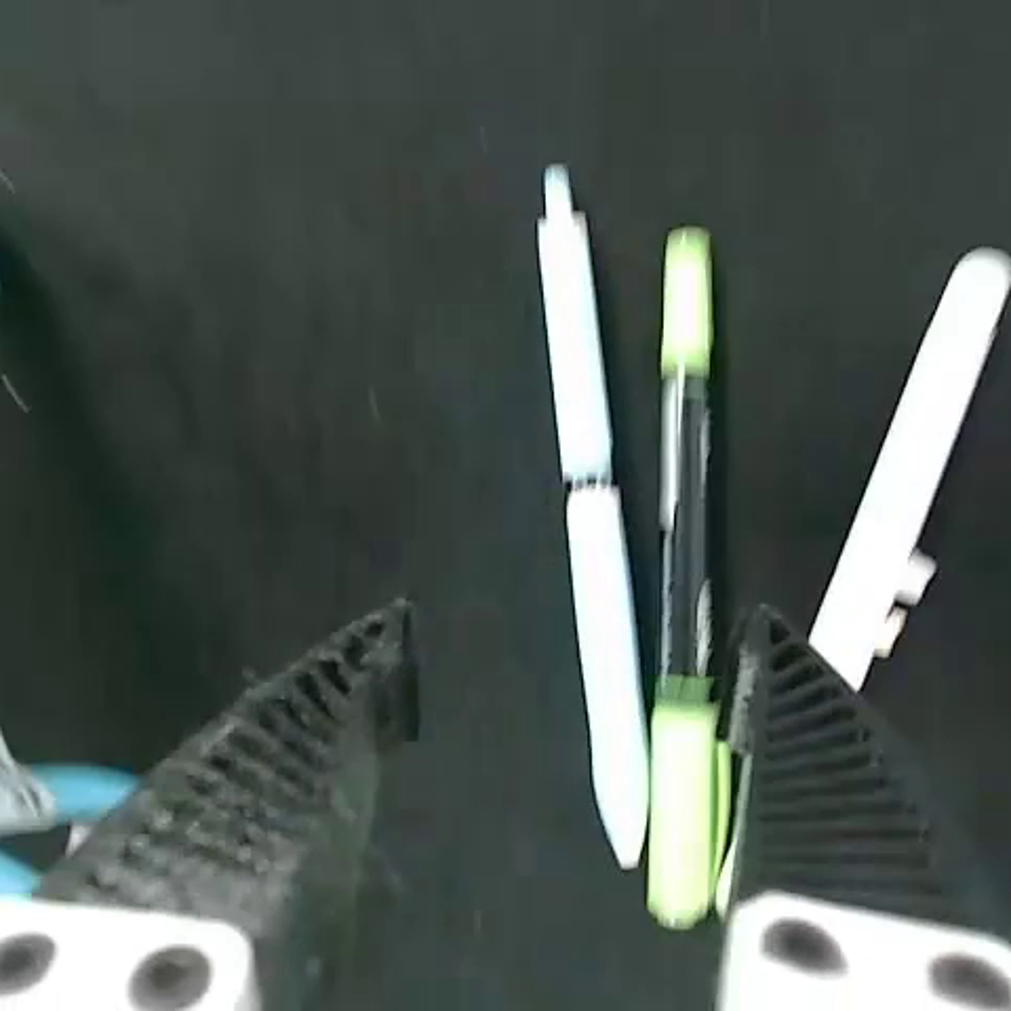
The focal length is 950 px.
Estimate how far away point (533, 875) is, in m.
0.20
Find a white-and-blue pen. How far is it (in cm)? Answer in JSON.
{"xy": [584, 527], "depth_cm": 19.5}
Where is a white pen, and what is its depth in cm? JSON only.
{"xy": [904, 453], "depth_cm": 19.1}
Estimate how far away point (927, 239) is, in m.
0.20
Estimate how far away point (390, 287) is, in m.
0.21
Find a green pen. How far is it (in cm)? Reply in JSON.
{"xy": [683, 569], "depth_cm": 19.5}
